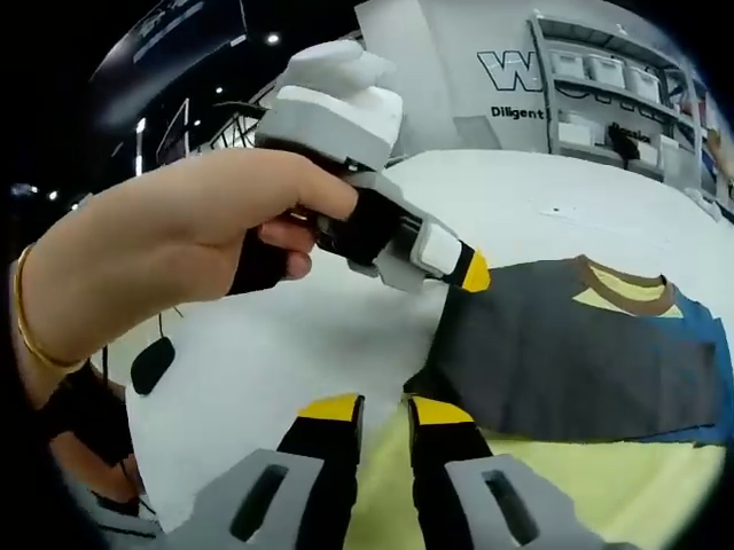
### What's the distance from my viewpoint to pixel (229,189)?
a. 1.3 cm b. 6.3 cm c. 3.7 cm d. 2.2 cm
b

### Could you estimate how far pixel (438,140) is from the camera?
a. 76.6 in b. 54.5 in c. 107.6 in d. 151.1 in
a

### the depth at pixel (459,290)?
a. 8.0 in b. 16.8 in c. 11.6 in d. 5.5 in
a

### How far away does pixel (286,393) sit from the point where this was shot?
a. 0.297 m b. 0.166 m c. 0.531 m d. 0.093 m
b

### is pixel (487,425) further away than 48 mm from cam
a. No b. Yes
b

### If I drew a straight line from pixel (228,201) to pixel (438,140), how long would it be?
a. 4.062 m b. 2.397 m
b

